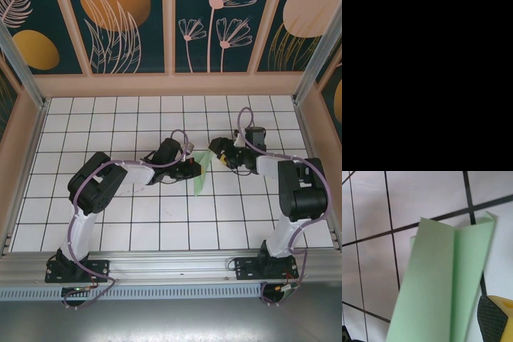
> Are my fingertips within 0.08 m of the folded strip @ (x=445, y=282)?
Yes.
